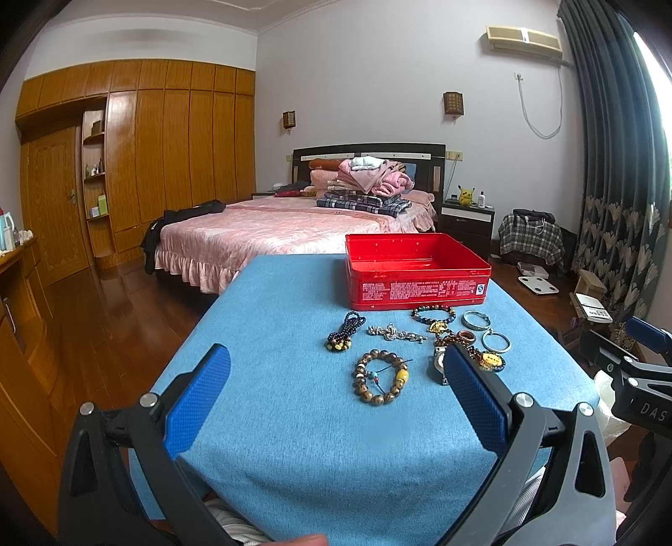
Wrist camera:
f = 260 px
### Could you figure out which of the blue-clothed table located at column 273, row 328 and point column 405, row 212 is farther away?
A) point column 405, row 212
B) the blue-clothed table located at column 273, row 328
A)

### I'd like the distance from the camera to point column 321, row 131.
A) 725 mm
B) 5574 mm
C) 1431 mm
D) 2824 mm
D)

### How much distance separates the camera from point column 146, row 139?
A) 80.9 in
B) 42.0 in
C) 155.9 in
A)

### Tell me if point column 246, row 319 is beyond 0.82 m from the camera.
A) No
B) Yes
A)

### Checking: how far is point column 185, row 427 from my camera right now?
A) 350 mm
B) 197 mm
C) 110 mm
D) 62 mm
D)

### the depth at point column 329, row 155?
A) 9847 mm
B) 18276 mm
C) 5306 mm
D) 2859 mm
D)

